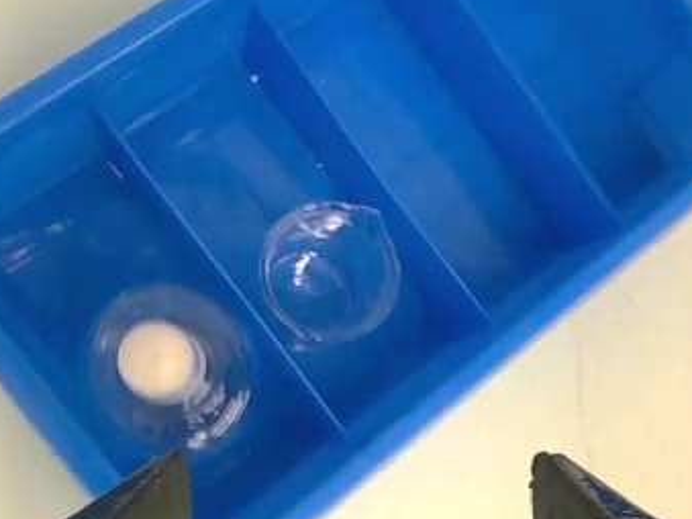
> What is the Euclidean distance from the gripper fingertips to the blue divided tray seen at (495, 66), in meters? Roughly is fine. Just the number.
0.29
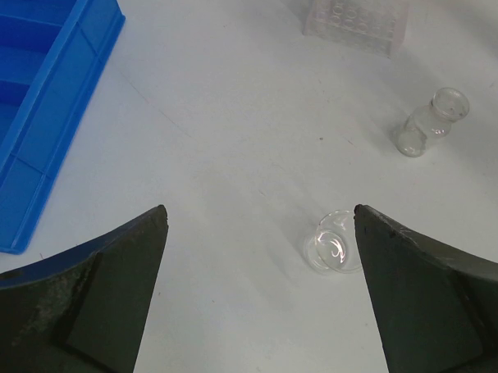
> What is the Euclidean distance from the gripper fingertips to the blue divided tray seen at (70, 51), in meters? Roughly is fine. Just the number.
0.33
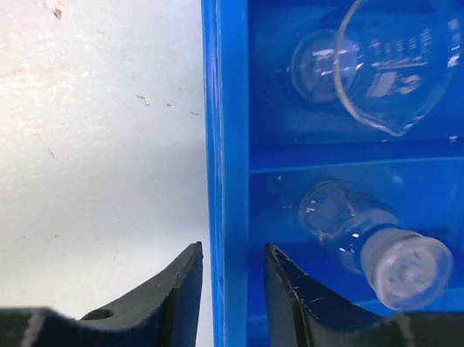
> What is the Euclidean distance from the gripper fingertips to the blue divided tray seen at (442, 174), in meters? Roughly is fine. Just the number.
0.19
